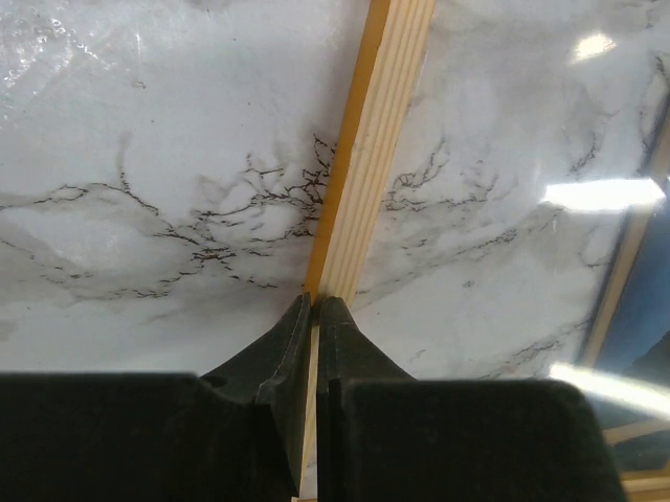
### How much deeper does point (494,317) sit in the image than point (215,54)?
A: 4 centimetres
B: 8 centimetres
B

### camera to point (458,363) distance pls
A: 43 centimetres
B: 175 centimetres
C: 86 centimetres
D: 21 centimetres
D

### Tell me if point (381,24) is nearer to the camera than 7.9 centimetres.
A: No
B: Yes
A

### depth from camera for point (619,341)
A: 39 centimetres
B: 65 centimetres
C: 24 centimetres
C

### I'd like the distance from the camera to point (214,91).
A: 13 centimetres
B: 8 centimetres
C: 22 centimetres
A

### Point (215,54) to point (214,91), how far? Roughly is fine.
1 centimetre

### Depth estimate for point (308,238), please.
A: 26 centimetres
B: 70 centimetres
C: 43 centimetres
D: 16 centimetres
D

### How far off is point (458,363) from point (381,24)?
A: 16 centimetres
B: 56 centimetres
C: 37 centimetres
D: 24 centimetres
A

